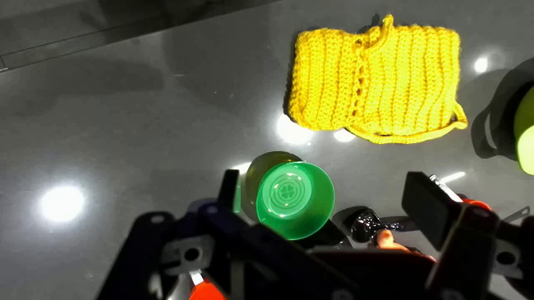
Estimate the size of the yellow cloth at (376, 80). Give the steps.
Real size ~ 26.4 cm
Opposite edges: (292, 89), (458, 73)
Size in pixels = sqrt((458 - 292)**2 + (89 - 73)**2) = 167 px
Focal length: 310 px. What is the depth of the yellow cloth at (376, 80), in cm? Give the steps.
Depth = focal length * real size / size in pixels = 310 * 26.4 / 167 = 49.0 cm
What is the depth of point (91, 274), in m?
0.442
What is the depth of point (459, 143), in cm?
55.1
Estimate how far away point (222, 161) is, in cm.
45.2
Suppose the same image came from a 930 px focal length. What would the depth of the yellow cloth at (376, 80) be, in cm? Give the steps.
Depth = focal length * real size / size in pixels = 930 * 26.4 / 167 = 147.0 cm
